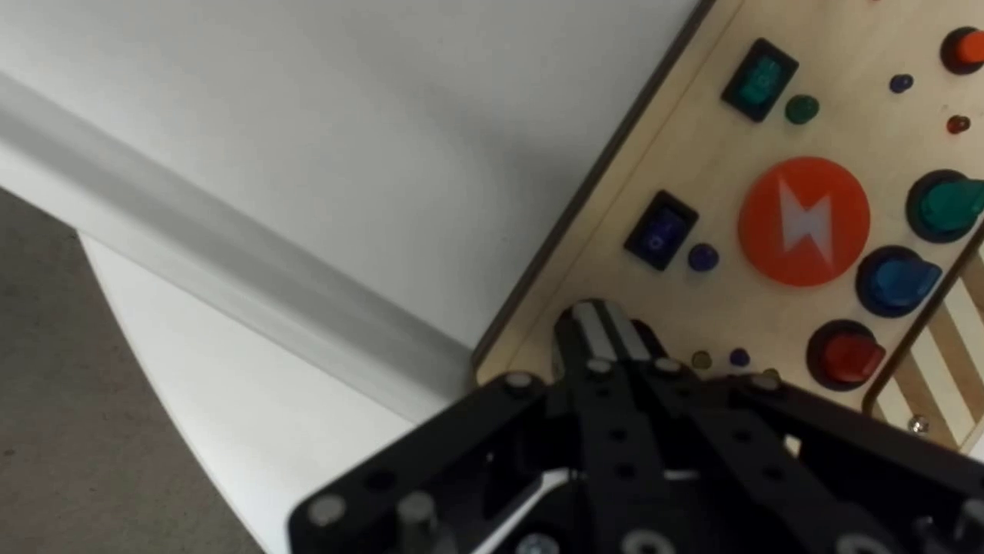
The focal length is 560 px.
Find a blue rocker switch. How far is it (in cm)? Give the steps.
Position in the image: (661, 230)
Endpoints: (642, 260), (680, 200)
Apparent size = √((680 − 642)² + (260 − 200)²) = 71 px
Actual size ≈ 2.1 cm
Depth = focal length × actual size / apparent size = 560 × 2.1 / 71 = 16.6 cm
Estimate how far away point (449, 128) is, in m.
0.196
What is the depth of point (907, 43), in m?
0.170
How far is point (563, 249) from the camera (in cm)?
17.2
